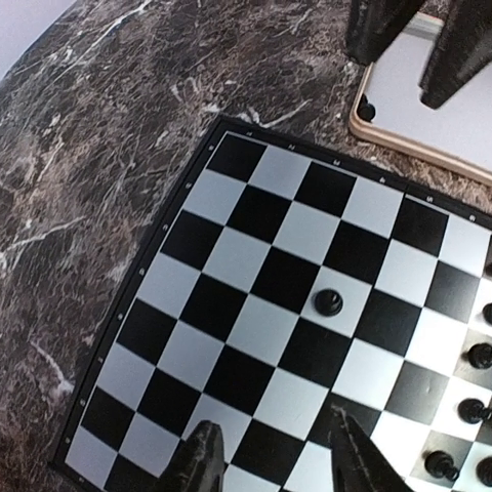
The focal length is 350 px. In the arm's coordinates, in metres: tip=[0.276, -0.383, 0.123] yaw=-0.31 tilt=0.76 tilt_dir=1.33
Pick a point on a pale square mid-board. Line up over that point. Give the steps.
Pale square mid-board: pixel (351, 301)
Spot straight below the gripper: (287, 402)
Error right in the image ≈ 0.037 m
Error up in the image ≈ 0.055 m
Image right, in the arm's axes = (cos(yaw), sin(yaw)) = (cos(-0.31), sin(-0.31)) = (0.952, -0.305)
Image up, in the arm's axes = (-sin(yaw), cos(yaw)) = (0.305, 0.952)
Move = error right × image right + error up × image up = 0.037 × (0.952, -0.305) + 0.055 × (0.305, 0.952) = (0.052, 0.041) m
Target = tip + move = (0.276, -0.383) + (0.052, 0.041) = (0.328, -0.342) m
Length of the move = √(0.052² + 0.041²) = 0.066 m
Lined up before moving (within 0.02 m)? 0.066 ≥ 0.02, so no
